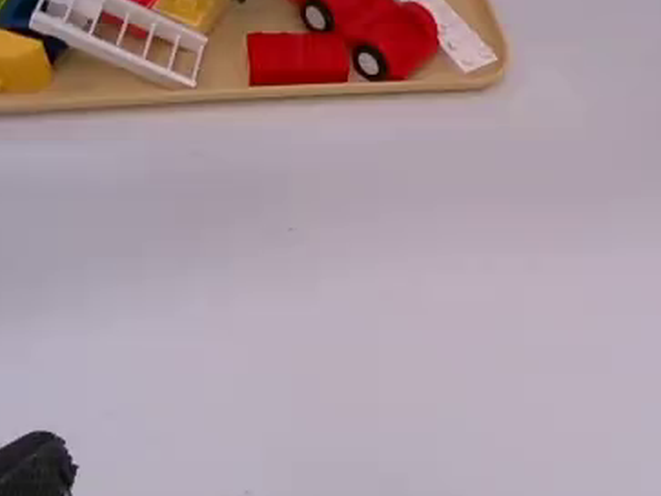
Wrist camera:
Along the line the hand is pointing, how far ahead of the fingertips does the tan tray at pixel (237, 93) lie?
36.4 centimetres.
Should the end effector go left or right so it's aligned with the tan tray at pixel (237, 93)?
Left.
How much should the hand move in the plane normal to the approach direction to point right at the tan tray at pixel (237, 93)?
Left by 11.1 centimetres; down by 5.9 centimetres.
